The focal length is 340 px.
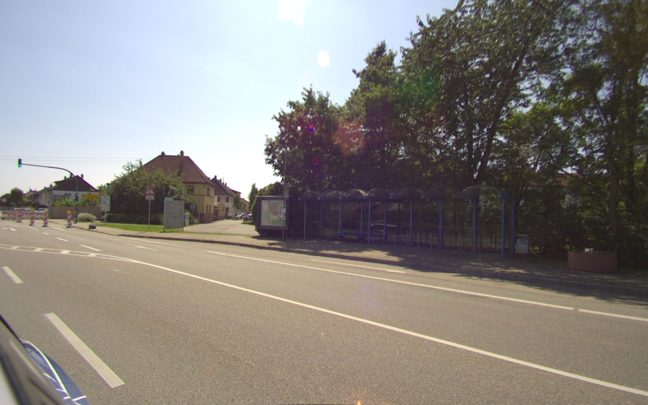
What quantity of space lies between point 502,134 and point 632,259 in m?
8.08

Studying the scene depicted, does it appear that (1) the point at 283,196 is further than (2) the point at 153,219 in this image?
No

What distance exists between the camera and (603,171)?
12151 mm

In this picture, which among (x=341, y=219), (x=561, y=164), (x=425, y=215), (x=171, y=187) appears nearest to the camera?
(x=561, y=164)

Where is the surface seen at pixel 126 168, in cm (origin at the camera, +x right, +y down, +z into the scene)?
(-2804, -459, 4890)

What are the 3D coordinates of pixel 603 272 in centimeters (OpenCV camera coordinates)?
(814, 197, 963)

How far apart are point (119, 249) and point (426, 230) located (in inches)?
557

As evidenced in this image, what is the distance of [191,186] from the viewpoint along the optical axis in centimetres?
5767

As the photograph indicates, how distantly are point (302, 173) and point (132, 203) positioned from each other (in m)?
34.6

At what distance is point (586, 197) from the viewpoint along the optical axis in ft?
47.0

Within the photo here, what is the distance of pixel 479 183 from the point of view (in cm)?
1349

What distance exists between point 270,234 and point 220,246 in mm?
4671

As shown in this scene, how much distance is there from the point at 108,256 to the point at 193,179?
49.2 meters

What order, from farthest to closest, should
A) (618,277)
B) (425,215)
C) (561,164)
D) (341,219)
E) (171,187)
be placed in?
1. (171,187)
2. (341,219)
3. (425,215)
4. (561,164)
5. (618,277)

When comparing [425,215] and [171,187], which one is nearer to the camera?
[425,215]

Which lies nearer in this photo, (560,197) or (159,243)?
(560,197)

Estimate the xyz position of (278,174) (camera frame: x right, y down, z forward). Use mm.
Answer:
(-2496, -1638, 20911)

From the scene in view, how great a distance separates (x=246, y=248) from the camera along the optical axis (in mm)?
16885

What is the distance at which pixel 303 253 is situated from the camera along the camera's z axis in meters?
14.7

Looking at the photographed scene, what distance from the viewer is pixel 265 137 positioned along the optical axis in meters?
21.2

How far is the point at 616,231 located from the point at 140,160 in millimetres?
53590

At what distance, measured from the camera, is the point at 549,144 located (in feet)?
41.1

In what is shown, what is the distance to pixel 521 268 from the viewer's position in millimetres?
10142
